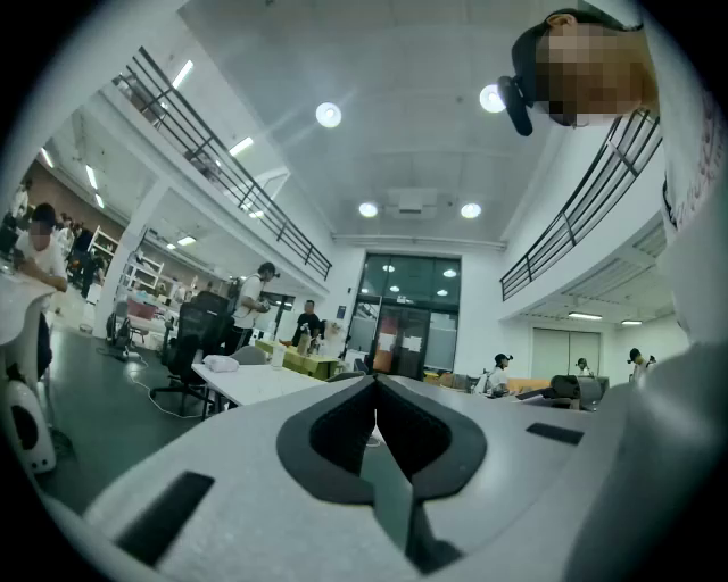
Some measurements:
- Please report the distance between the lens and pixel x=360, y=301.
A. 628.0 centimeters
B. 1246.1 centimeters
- A
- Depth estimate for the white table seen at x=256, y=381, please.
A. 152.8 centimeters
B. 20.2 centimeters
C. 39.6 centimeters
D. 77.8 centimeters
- D
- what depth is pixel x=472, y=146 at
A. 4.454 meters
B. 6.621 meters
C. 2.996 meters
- C
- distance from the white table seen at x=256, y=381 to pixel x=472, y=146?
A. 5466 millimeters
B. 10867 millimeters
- A
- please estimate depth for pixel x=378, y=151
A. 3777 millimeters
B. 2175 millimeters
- A
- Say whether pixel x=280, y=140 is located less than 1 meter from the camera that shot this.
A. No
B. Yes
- A
